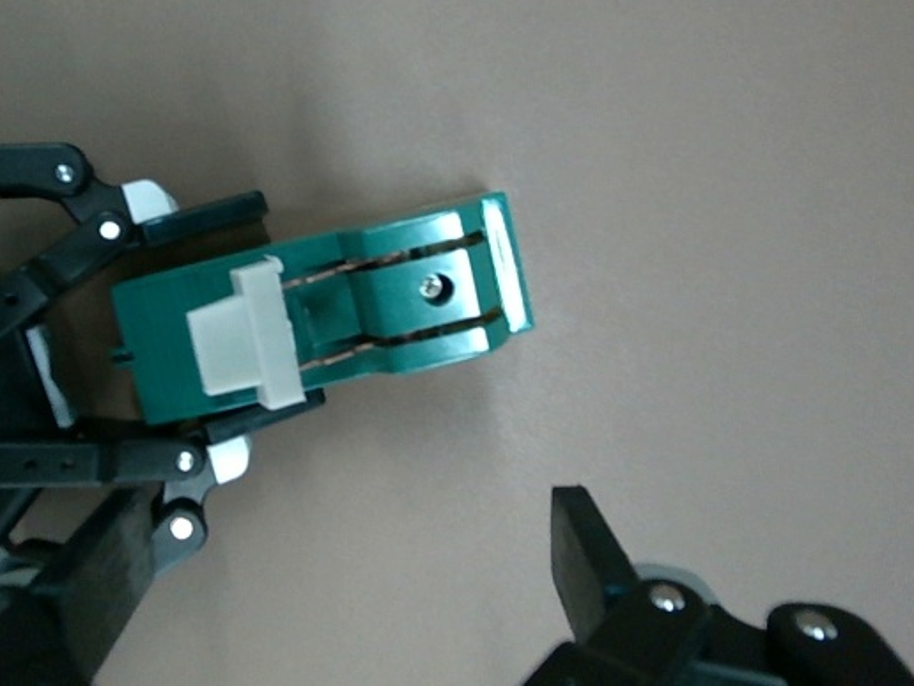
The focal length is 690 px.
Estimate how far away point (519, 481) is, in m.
0.24
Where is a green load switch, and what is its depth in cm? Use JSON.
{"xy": [259, 327], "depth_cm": 17.7}
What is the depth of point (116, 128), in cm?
22.0
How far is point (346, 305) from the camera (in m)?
0.20
